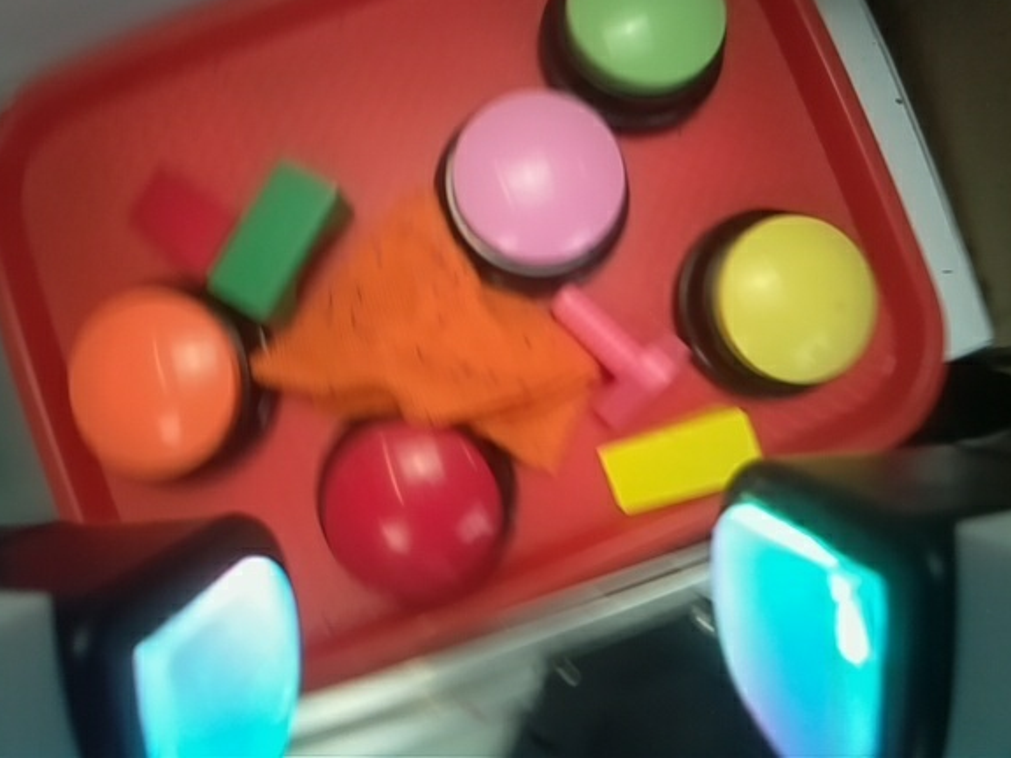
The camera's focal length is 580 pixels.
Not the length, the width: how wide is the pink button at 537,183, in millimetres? About 73mm across.
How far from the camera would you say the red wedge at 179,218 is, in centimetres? About 25.0cm from the camera.
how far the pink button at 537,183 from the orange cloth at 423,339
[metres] approx 0.077m
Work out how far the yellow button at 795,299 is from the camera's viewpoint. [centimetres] Its depth is about 23.6cm.
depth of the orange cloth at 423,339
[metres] About 0.231m from the camera.
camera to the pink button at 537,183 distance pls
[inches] It's roughly 9.0in from the lens.
